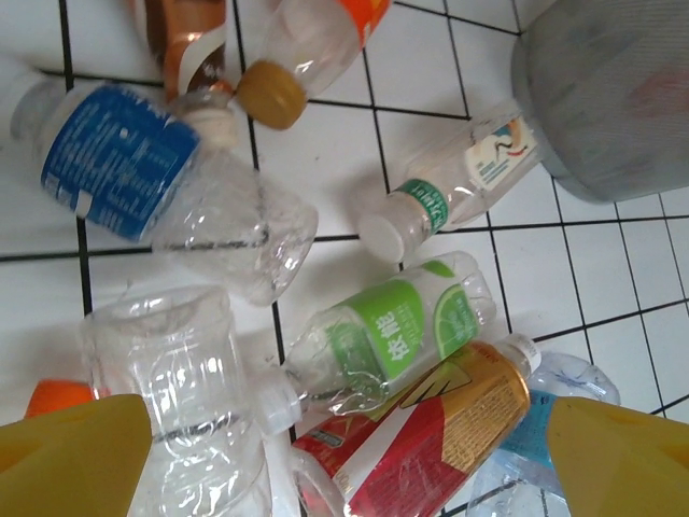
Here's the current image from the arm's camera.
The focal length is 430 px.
The alignment correction needed for the blue-label bottle at pixel (118, 162) in the gripper's frame is 96 millimetres to the left and 30 millimetres up.
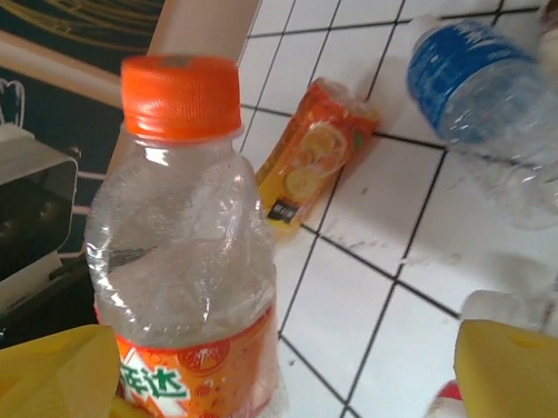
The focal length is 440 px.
The alignment correction needed for the orange cap at pixel (180, 96) in the gripper's frame is 27 millimetres to the left and 42 millimetres up.
